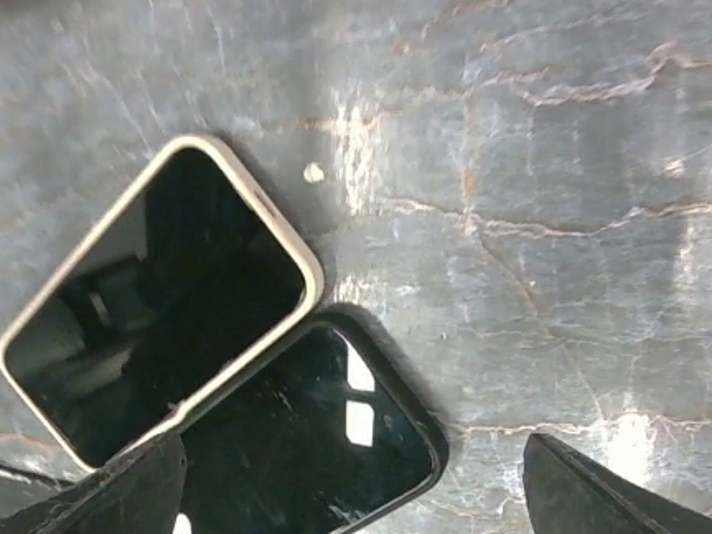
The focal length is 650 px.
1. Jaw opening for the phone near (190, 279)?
The estimated width of the phone near (190, 279) is 7.6 cm.
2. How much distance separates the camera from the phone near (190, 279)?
From the viewpoint of this photo, the phone near (190, 279) is 23.7 cm away.
